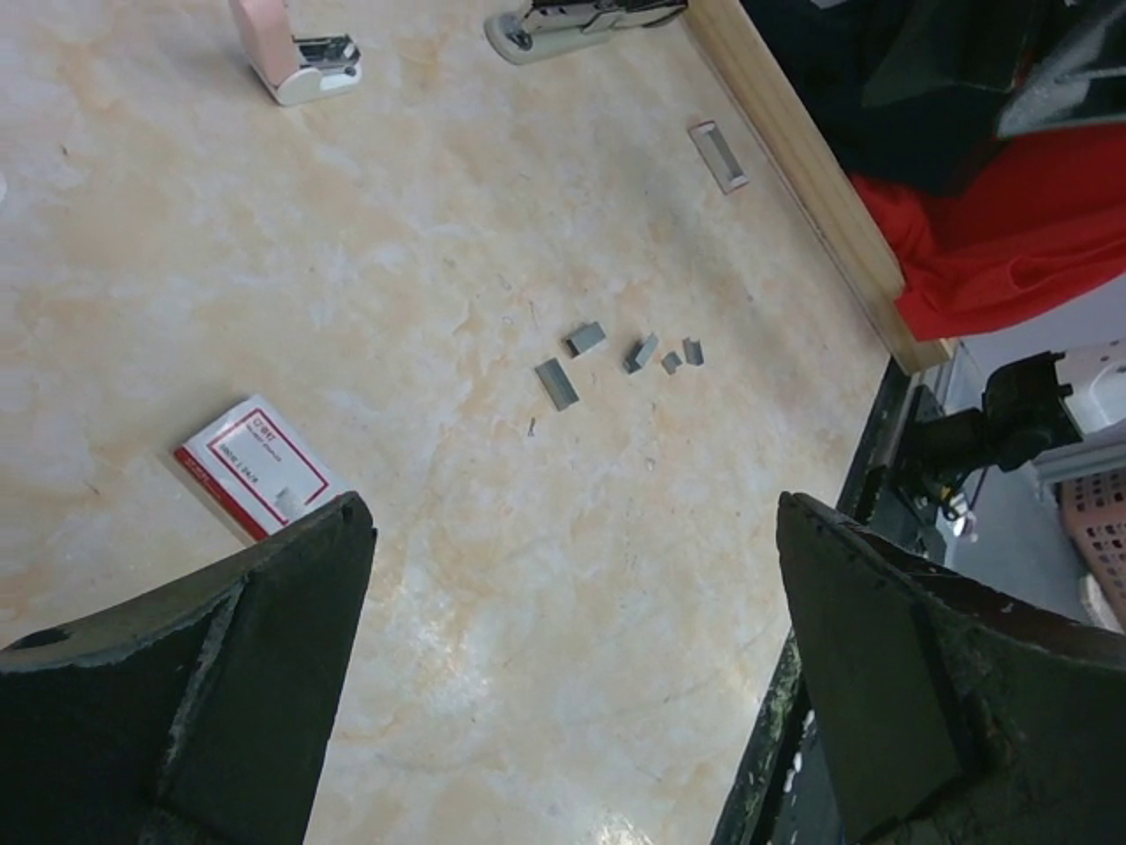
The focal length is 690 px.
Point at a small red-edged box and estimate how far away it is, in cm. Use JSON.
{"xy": [248, 458], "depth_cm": 26.9}
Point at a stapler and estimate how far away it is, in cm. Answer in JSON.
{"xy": [549, 27], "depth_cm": 50.5}
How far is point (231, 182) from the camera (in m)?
0.315
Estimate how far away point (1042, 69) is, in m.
0.334
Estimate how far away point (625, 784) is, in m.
0.353
